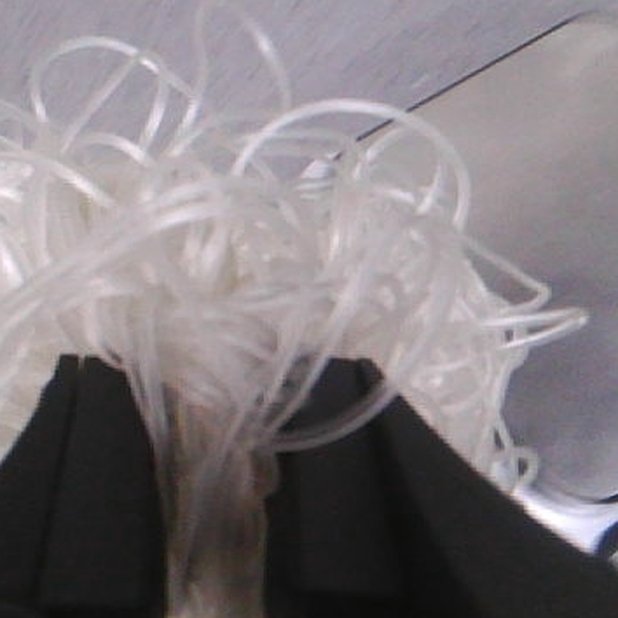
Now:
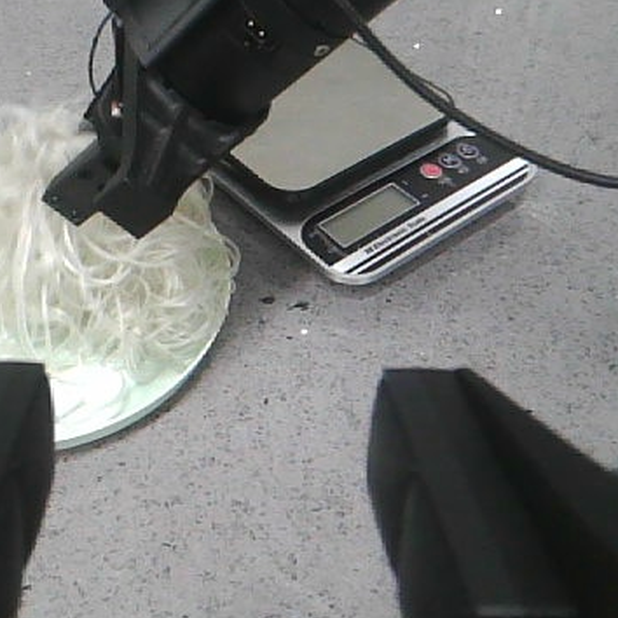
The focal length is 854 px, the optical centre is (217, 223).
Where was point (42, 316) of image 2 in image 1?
out of view
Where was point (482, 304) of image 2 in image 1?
out of view
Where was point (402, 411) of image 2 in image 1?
on the gripper
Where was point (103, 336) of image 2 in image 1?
out of view
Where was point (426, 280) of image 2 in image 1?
out of view
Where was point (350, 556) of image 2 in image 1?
out of view
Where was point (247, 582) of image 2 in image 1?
out of view
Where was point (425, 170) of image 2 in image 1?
out of view
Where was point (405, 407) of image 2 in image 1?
on the gripper
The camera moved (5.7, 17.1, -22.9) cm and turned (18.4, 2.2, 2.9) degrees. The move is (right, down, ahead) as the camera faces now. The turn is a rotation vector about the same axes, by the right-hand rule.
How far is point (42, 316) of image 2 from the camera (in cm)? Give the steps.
In image 1: out of view, so can't triangulate
Estimated depth ≈ 38.0 cm
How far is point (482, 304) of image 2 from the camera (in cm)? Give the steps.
In image 1: out of view, so can't triangulate
Estimated depth ≈ 42.7 cm
